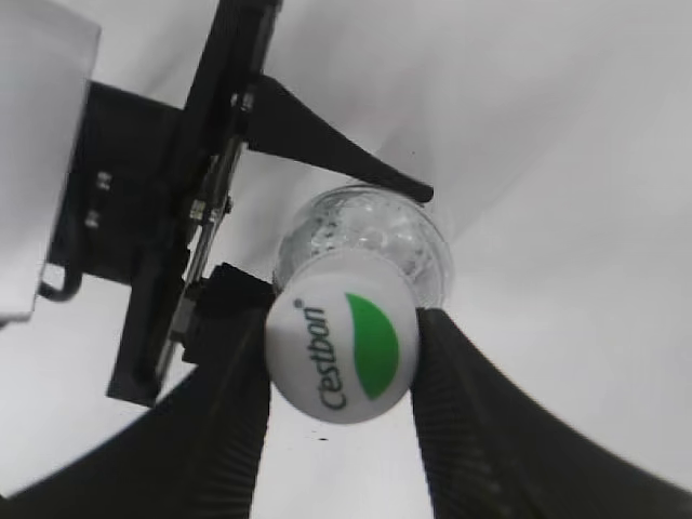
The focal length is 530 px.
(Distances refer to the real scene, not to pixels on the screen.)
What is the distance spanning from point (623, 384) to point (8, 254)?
0.890 feet

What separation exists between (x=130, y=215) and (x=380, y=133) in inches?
5.75

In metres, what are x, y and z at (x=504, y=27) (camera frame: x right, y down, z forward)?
(0.075, -0.102, 0.257)

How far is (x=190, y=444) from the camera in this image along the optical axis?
0.230 ft

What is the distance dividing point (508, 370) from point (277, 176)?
0.16 meters

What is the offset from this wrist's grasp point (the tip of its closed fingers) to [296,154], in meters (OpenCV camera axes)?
(-0.017, -0.055, 0.061)

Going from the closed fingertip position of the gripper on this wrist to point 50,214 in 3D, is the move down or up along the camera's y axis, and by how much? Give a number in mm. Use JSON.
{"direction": "up", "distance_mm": 31}

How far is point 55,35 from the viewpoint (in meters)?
0.11

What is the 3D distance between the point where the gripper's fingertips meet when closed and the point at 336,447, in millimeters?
192

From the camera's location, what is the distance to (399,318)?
0.10 metres

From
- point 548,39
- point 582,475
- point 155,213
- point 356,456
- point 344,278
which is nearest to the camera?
point 582,475

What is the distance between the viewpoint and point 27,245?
0.354ft

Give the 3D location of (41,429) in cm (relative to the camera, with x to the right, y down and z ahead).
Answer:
(-18.2, 11.3, 31.7)

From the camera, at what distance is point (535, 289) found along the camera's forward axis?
269mm

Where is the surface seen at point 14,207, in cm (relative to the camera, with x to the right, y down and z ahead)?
(-6.5, -0.6, 10.5)

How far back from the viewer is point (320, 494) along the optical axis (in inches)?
11.62

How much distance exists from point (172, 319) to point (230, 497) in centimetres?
12.8

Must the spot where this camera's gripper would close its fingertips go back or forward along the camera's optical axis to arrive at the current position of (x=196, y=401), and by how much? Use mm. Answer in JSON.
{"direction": "back", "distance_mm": 40}

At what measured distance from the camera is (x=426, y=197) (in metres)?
0.20

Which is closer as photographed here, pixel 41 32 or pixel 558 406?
pixel 41 32

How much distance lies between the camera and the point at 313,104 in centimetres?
27.4

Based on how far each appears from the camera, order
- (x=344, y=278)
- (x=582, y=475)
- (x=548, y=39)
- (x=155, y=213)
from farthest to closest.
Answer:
(x=548, y=39) → (x=155, y=213) → (x=344, y=278) → (x=582, y=475)

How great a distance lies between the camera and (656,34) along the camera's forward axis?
9.77 inches

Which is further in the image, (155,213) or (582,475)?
(155,213)

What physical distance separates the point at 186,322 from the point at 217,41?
0.10 meters

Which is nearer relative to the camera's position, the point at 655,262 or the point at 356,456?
the point at 655,262
